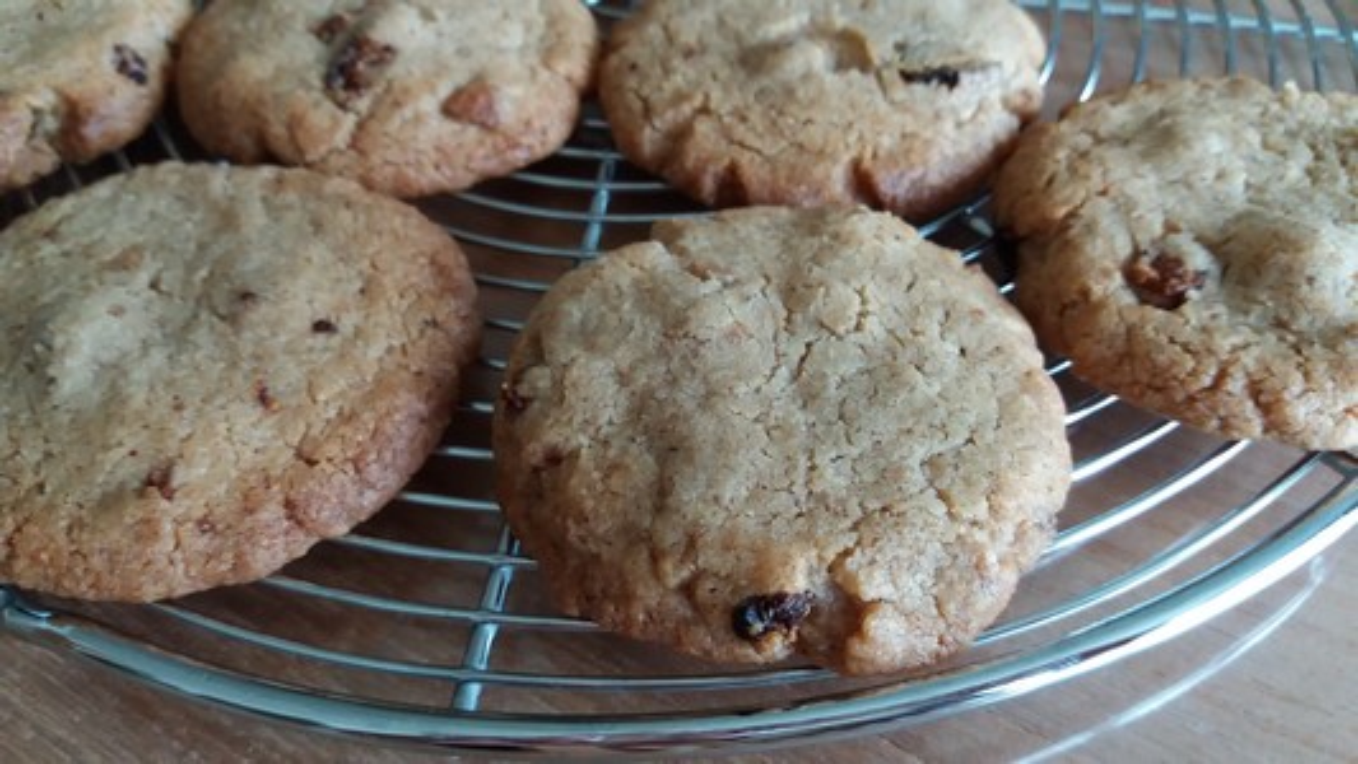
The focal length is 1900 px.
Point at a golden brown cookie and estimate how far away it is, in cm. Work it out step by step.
Position in the image: (780, 439)
Edge pixels: (495, 418), (1066, 464)
Size in pixels = sqrt((1066 - 495)^2 + (464 - 418)^2) = 573 px
Real size ≈ 7.3 cm
Depth = focal length * real size / size in pixels = 1900 * 7.3 / 573 = 24.2 cm
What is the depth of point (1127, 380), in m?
0.257
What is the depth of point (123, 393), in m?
0.251
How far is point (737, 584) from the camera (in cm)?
22.9
